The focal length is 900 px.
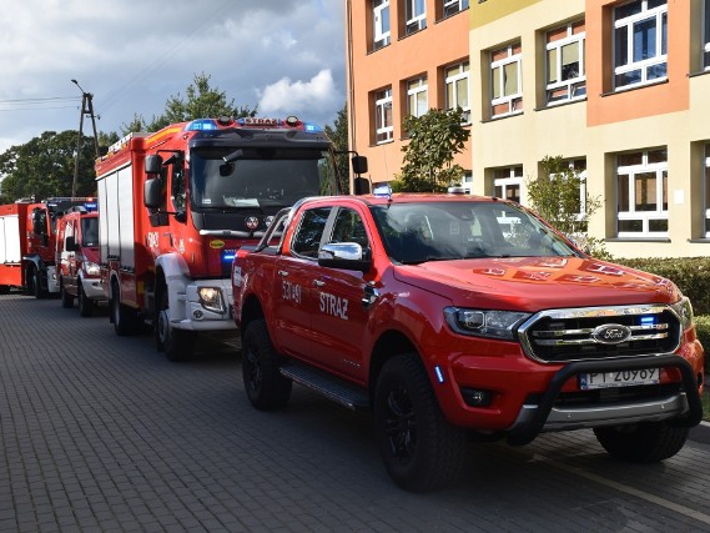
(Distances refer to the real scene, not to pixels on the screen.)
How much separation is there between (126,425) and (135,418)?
11.1 inches

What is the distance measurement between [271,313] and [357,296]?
1.88 m

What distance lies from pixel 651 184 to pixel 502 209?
13.7 m

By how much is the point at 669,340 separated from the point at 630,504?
1011 millimetres

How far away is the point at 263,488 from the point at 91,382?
5244 millimetres

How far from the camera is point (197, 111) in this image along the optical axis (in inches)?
1808

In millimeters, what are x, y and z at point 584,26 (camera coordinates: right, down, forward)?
(5438, -5675, 21230)

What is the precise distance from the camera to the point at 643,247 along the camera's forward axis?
19.4 m

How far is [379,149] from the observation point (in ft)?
102

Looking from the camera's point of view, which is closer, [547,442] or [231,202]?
[547,442]

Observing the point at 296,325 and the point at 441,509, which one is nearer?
the point at 441,509

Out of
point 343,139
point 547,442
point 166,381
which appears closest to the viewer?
point 547,442

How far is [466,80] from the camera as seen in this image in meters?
26.8

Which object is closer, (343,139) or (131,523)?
(131,523)

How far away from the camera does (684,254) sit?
1823 cm

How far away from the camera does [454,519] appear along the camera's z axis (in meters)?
5.13

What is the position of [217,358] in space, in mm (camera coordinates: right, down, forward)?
(-1907, 1283, 12441)

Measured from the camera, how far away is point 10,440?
24.5ft

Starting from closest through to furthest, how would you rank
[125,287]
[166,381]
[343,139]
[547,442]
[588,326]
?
[588,326] → [547,442] → [166,381] → [125,287] → [343,139]

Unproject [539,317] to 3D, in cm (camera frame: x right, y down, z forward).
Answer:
(104, 29, 505)

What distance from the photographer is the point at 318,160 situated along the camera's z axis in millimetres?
12015

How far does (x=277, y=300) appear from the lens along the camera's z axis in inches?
308

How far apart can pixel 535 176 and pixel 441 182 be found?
7228 mm
